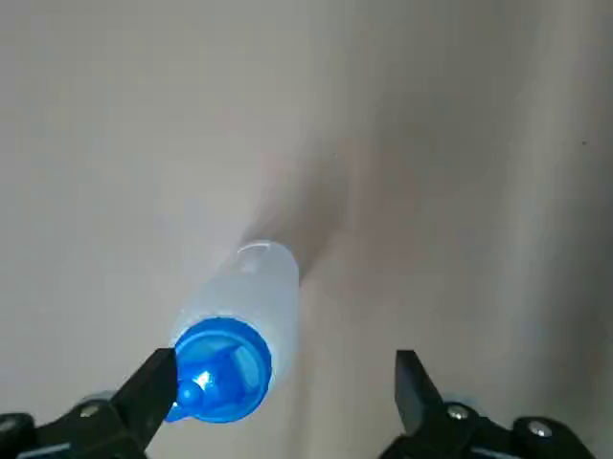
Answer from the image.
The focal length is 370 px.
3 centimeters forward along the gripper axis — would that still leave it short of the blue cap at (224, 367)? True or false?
true

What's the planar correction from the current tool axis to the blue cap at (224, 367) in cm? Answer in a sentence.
Getting the TCP in line with the blue cap at (224, 367) takes 4.0 centimeters left and 3.1 centimeters down.

